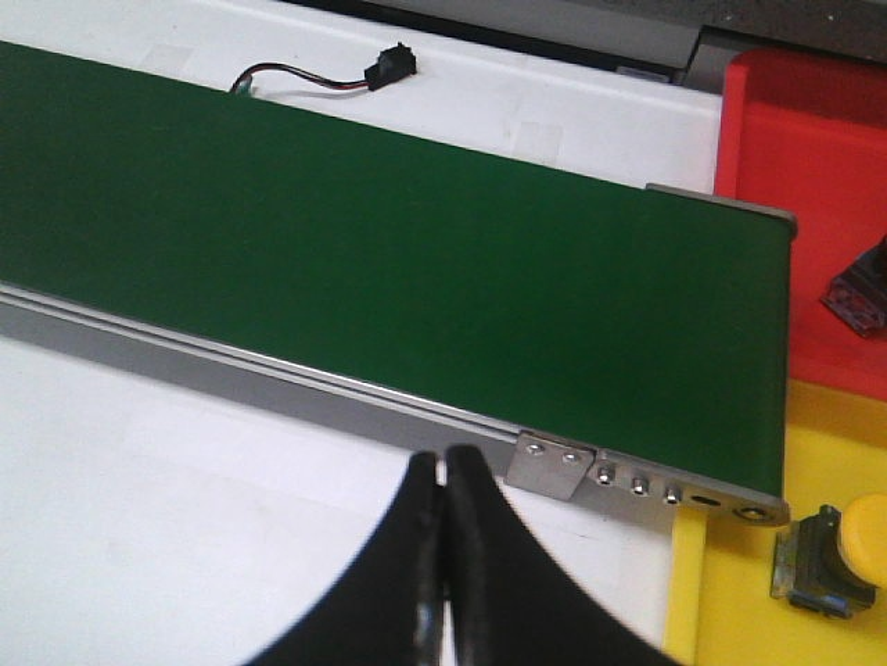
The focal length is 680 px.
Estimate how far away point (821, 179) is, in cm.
45.8
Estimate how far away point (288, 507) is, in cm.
34.2
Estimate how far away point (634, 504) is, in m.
0.35
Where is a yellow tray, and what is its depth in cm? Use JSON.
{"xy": [725, 620], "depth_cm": 31.9}
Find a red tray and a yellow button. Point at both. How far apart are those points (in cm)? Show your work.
Red tray: pixel (801, 149), depth: about 47.2 cm
Yellow button: pixel (864, 519), depth: about 26.8 cm
Gap across the image: about 21.1 cm
Depth gap = 47.2 - 26.8 = 20.4 cm
Distance = sqrt(gap across the image^2 + depth gap^2) = sqrt(21.1^2 + 20.4^2) = 29.3 cm
